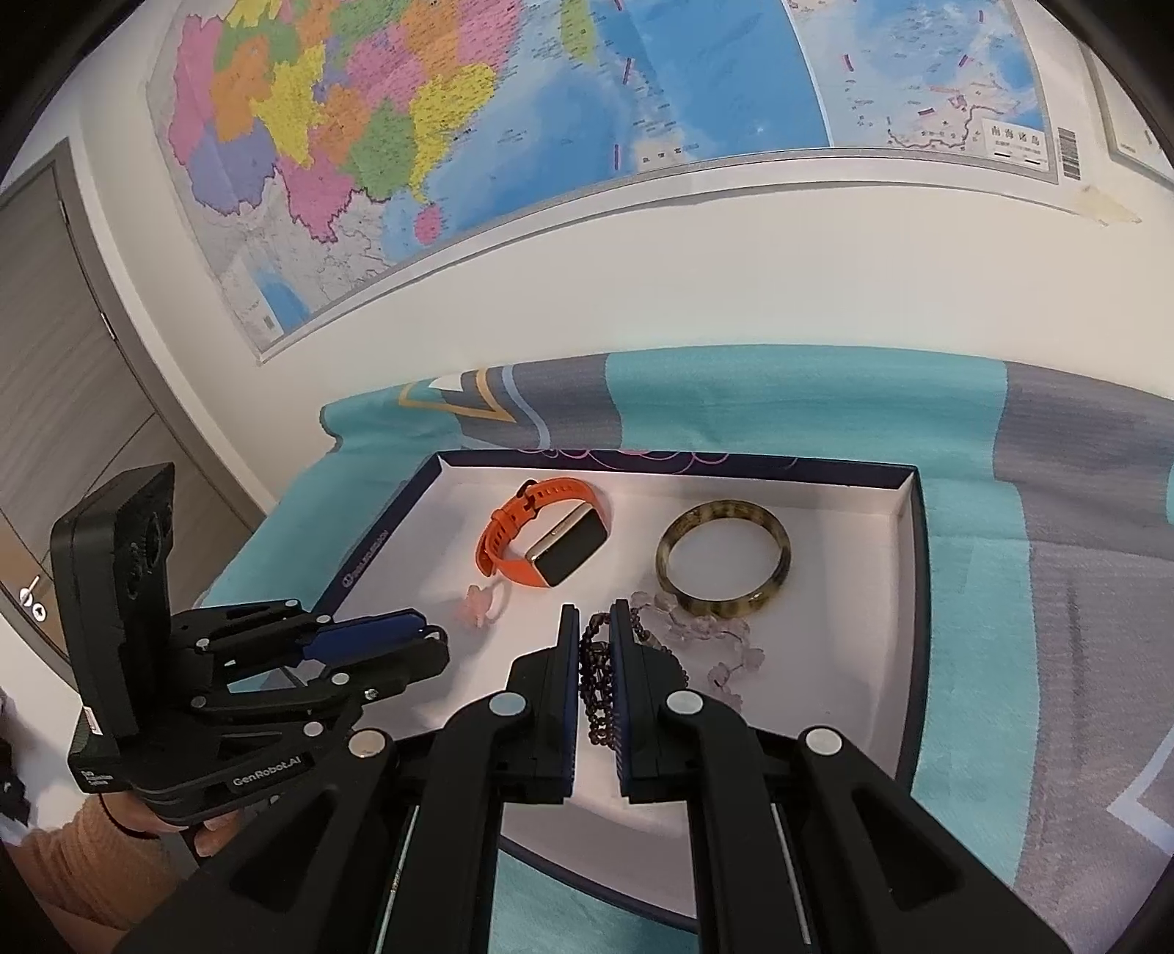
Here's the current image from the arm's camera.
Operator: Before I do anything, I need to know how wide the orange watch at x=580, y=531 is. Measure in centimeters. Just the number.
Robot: 6.5
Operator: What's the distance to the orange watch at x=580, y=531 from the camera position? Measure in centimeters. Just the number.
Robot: 21.9
